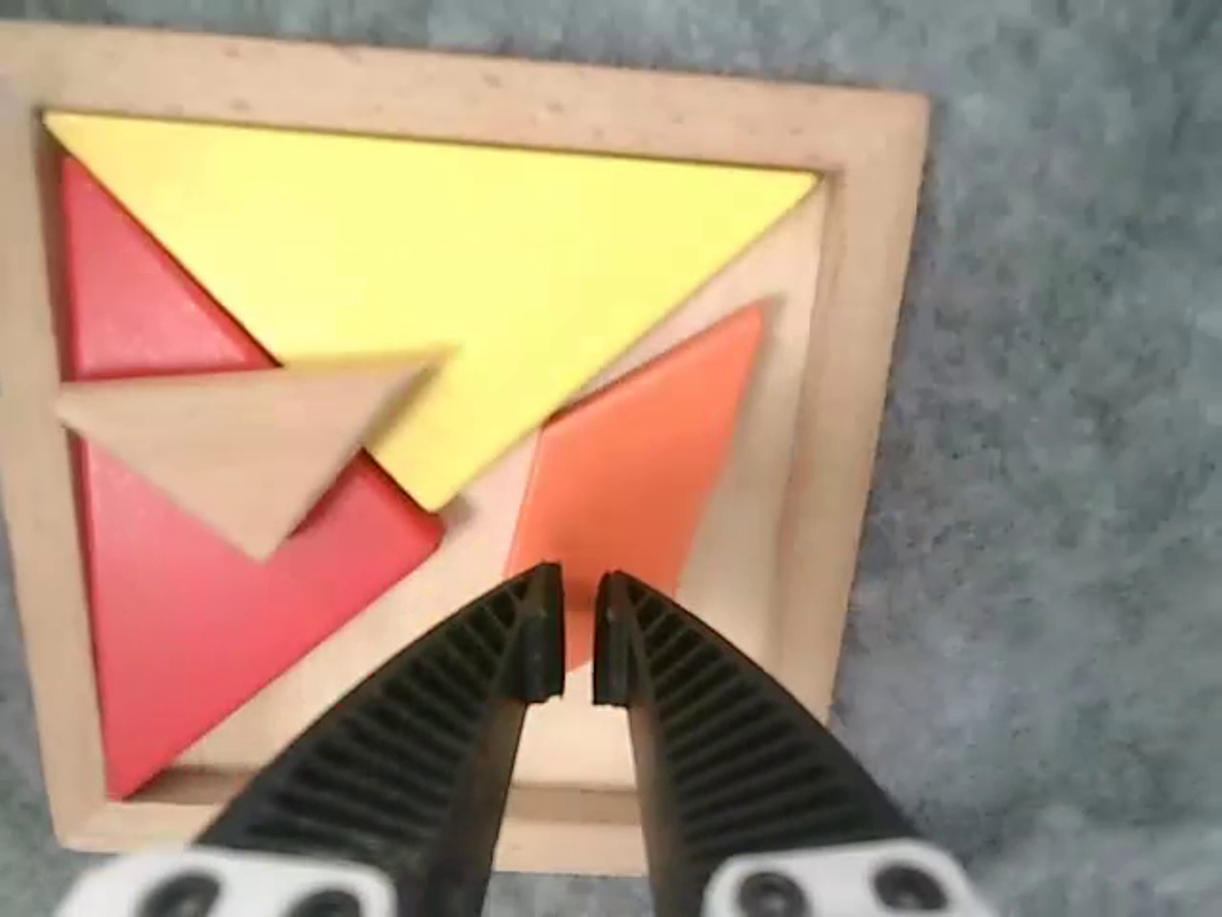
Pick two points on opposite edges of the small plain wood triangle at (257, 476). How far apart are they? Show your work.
True size ≈ 2.6 cm
Edge pixels: (248, 372), (264, 558)
Size in the image = √((264 − 248)² + (558 − 372)²) = 187 px
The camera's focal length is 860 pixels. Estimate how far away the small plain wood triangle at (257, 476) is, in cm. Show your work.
Depth = focal length × true size ÷ size in the image = 860 × 2.6 ÷ 187 = 12.0 cm
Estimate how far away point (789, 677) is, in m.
0.13
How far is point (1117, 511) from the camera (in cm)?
13.4
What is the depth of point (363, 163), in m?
0.11
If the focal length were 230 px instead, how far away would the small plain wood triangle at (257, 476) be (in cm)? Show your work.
Depth = focal length × true size ÷ size in the image = 230 × 2.6 ÷ 187 = 3.2 cm
